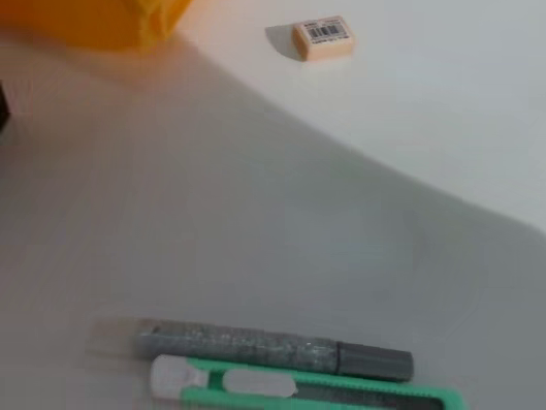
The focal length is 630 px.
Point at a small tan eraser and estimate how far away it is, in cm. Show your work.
Pixel: (320, 38)
Opposite edges: (294, 43), (352, 33)
Span in the image = √((352 - 294)² + (43 - 33)²) = 59 px
Physical span ≈ 3.4 cm
Distance from the camera = focal length × physical span / span in the image = 630 × 3.4 / 59 = 36.3 cm
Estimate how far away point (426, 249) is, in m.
0.310
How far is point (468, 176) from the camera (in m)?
0.341
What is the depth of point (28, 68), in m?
0.320
